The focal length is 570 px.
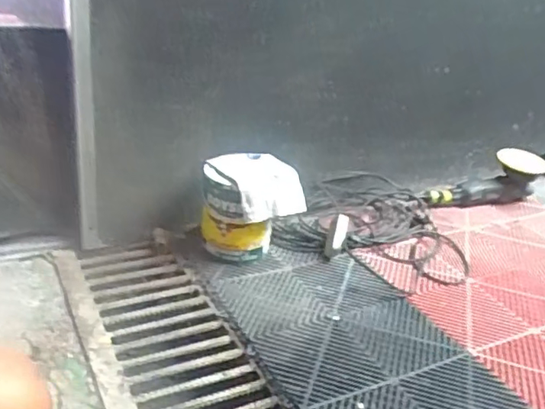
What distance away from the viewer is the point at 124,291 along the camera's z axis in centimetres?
128.8

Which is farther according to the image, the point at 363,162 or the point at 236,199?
the point at 363,162

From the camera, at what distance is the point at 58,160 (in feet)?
4.35

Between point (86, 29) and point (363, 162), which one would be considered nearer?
point (86, 29)

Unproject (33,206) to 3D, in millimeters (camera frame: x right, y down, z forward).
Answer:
(-558, 4, 1340)

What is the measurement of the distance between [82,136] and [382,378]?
85.1cm

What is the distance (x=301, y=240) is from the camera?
1.48 m

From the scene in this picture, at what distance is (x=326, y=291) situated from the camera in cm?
129.6

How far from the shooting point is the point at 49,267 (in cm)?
132.5

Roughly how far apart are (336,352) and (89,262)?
2.113ft

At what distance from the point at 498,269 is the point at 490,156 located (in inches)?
26.57

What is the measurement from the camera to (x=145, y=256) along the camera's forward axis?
1451 mm

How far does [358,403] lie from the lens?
3.281 feet

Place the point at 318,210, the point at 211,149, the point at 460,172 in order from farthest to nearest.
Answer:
the point at 460,172
the point at 318,210
the point at 211,149

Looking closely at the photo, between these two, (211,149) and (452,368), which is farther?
(211,149)

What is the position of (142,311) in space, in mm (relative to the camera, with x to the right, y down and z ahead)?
(-278, 229, 1224)

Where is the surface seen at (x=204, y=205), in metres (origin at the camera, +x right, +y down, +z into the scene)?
(-0.159, 0.003, 1.345)

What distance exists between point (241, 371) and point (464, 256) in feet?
2.41

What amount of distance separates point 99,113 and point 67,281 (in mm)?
390

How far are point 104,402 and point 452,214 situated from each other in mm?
1172

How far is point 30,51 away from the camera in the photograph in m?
1.21

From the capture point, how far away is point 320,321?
1195 mm

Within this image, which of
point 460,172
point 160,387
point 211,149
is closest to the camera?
point 160,387
